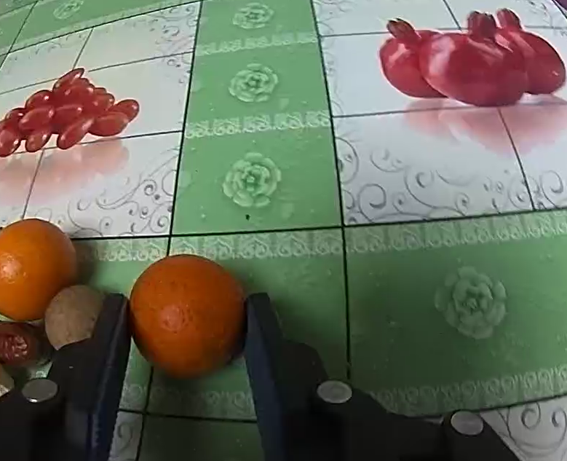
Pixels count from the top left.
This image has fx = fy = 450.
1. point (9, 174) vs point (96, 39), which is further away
point (96, 39)
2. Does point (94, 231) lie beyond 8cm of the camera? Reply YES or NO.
YES
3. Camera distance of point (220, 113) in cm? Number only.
17
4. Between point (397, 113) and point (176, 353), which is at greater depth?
point (397, 113)
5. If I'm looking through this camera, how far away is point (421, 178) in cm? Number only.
15
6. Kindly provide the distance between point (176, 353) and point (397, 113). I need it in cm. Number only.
12
